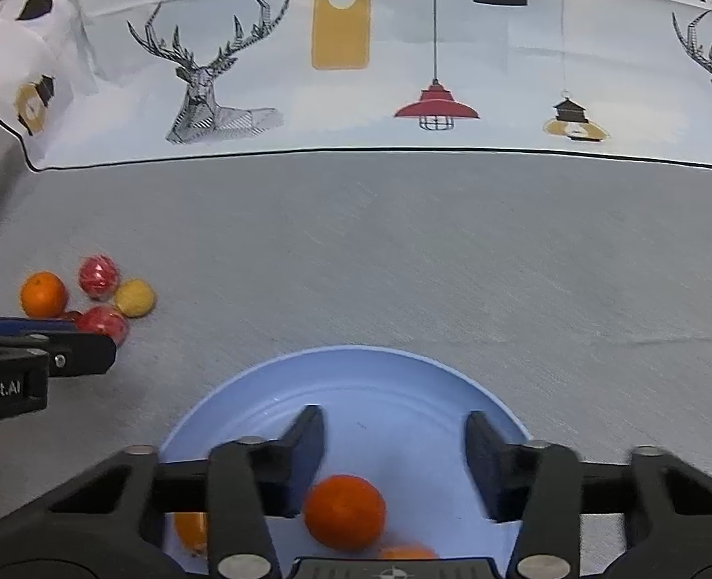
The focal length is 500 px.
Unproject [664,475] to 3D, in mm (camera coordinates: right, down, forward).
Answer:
(54, 33, 75)

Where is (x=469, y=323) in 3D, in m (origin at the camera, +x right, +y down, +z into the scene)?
(0.068, 0.020, 0.304)

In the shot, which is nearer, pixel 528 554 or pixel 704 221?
pixel 528 554

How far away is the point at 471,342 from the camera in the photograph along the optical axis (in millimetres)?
295

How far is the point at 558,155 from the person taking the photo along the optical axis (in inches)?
16.30

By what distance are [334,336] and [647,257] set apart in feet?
0.749

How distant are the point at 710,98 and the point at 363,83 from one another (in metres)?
0.388

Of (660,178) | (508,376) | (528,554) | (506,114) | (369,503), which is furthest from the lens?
(506,114)

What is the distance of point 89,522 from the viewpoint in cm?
6.3

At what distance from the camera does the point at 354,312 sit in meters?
0.319

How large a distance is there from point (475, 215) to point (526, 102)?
177mm

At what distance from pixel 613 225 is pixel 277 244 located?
0.251 metres

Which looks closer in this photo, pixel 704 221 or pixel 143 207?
pixel 704 221

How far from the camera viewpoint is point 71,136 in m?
0.500

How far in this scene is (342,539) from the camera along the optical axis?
0.204 meters

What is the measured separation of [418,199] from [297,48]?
0.780 ft

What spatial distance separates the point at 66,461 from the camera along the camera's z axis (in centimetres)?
25.8

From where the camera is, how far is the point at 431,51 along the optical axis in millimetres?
478

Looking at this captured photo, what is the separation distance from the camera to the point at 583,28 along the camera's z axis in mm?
444

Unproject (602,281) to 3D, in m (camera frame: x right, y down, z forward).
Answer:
(0.164, -0.006, 0.315)

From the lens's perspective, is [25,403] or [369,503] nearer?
[25,403]

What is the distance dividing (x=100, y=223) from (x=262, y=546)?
41.0 cm

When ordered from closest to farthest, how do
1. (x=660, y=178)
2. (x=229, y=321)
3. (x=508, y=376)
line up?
1. (x=508, y=376)
2. (x=229, y=321)
3. (x=660, y=178)
